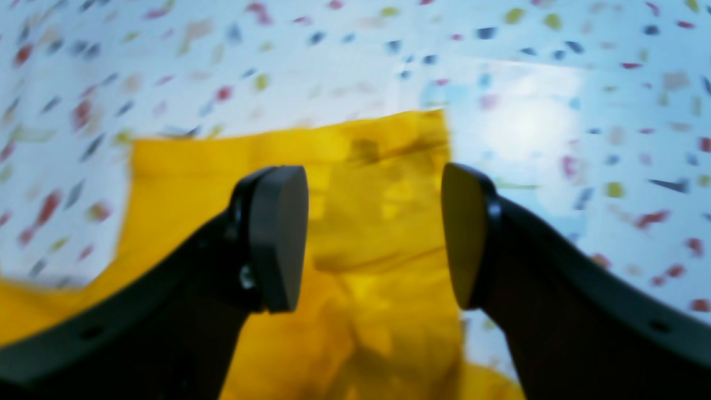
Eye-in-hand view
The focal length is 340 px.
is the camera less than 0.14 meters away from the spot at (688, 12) no
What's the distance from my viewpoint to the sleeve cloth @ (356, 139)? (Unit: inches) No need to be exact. The depth is 8 inches.
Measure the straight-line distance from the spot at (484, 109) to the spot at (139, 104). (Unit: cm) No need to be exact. They're about 21 centimeters apart.
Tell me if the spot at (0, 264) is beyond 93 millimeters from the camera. yes
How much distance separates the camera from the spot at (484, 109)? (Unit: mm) 207 millimeters from the camera.
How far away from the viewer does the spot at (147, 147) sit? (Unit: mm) About 212 millimeters from the camera.
